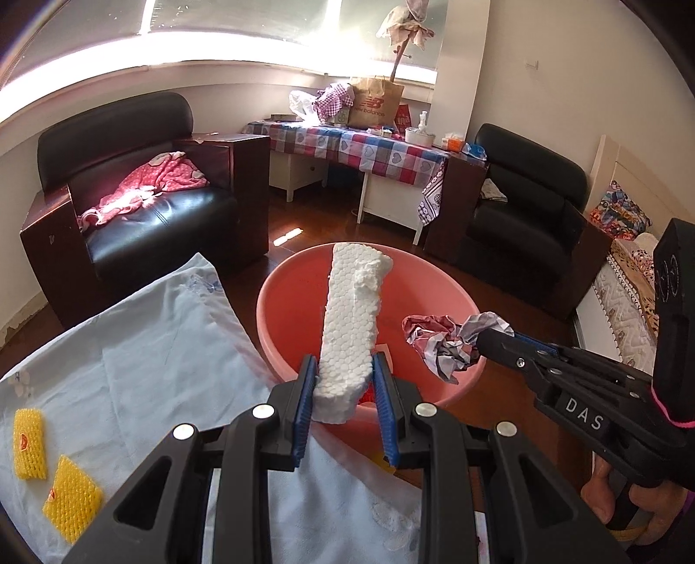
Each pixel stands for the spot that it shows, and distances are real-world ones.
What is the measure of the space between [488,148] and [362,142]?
0.772 metres

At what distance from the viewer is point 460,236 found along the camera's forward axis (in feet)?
3.862

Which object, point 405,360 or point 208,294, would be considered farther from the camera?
point 405,360

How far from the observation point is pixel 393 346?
0.394m

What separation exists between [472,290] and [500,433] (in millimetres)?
1237

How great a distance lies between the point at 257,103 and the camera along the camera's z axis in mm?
1386

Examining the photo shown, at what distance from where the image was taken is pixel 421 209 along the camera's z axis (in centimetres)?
120.9

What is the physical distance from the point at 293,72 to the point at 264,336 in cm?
207.2

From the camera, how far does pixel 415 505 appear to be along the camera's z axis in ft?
0.463

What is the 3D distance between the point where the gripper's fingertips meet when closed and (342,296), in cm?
3.5

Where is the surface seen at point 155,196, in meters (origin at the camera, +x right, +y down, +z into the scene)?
(-0.709, -0.367, 0.764)

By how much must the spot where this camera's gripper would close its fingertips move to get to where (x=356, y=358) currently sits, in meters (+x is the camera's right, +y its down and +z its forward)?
(0.005, -0.006, -0.013)

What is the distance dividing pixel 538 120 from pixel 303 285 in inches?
75.52

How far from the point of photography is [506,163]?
1.221 m

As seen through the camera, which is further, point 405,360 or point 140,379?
point 405,360

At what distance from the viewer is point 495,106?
48.09 inches

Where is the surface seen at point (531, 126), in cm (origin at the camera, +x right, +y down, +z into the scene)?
(122.6, -110.7, 117.2)

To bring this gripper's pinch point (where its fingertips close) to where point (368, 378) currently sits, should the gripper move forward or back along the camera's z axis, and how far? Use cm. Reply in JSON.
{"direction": "back", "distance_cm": 1.8}

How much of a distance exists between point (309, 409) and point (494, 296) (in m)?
1.297

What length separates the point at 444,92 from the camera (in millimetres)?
1264

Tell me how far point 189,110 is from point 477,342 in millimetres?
1459

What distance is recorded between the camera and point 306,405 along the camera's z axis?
88 millimetres

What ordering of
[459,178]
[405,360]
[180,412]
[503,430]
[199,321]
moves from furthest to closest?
[459,178] > [405,360] > [199,321] > [180,412] > [503,430]

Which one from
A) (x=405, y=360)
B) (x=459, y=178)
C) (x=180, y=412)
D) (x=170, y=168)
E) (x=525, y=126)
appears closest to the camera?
(x=180, y=412)

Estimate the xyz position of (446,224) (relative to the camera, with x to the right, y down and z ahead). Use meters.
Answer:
(0.483, -0.337, 1.185)

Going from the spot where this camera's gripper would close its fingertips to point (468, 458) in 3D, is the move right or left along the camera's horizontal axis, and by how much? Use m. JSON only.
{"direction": "right", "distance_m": 0.036}

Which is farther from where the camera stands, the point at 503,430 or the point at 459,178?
the point at 459,178
